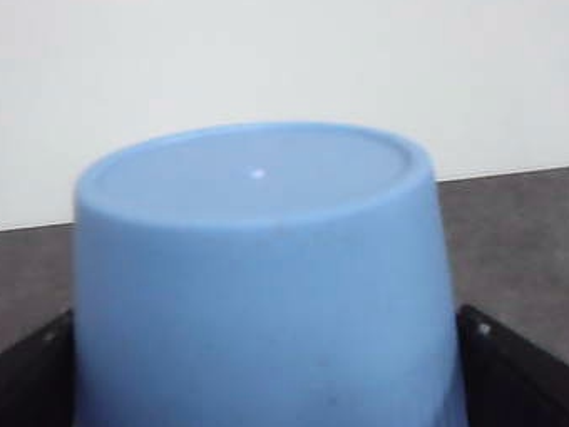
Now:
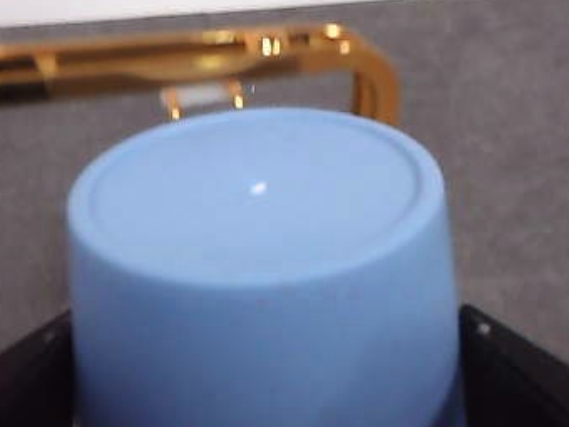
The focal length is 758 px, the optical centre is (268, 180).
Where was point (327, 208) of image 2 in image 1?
moved
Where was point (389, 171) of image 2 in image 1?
moved
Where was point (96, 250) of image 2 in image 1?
moved
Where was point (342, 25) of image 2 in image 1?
hidden
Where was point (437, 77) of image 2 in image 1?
hidden
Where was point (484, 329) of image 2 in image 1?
on the gripper
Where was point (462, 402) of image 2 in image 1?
on the gripper
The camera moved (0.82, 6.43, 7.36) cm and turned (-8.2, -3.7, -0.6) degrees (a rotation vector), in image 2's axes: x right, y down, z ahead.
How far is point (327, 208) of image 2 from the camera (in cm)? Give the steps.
Match in image 1: it moved, so can't triangulate
Estimated depth ≈ 10.4 cm
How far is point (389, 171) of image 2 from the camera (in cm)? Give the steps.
Match in image 1: it moved, so can't triangulate
Estimated depth ≈ 11.2 cm
